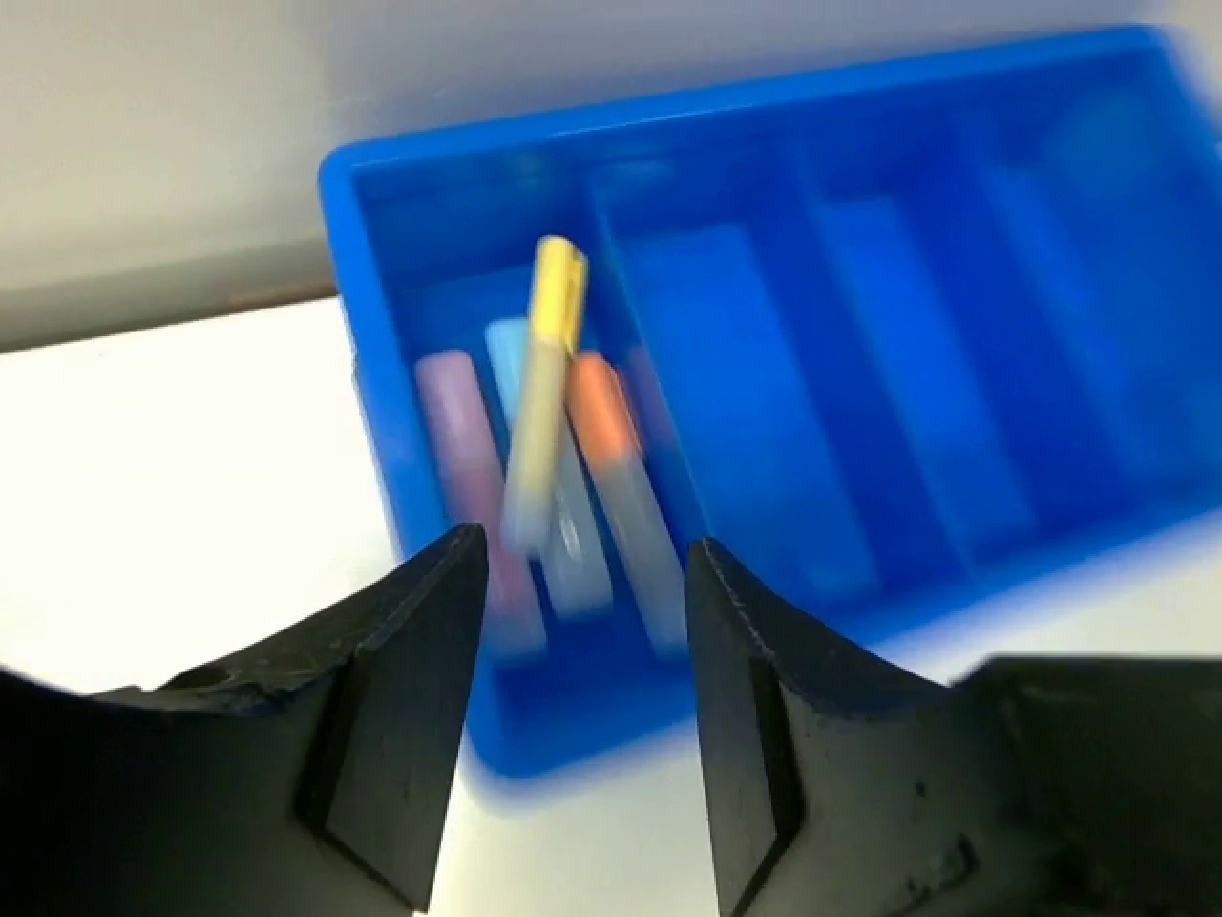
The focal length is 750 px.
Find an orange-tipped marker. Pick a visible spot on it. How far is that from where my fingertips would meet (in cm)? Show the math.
Where the fingertips would meet: pixel (580, 549), depth ≈ 14.9 cm
Orange-tipped marker: pixel (615, 469), depth ≈ 26.7 cm
Ahead = object depth - fingertip depth = 26.7 - 14.9 = 11.8 cm
Right of the fingertips ≈ 0.8 cm
Down from the fingertips ≈ -1.5 cm
Distance = sqrt(ahead^2 + right^2 + down^2) = sqrt(11.8^2 + 0.8^2 + (-1.5)^2) = 11.9 cm
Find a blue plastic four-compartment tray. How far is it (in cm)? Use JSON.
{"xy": [764, 94], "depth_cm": 27.0}
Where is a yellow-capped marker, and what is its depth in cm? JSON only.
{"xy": [548, 363], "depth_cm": 26.5}
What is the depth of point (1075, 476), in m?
0.30
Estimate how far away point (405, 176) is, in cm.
25.2
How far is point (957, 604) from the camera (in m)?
0.24
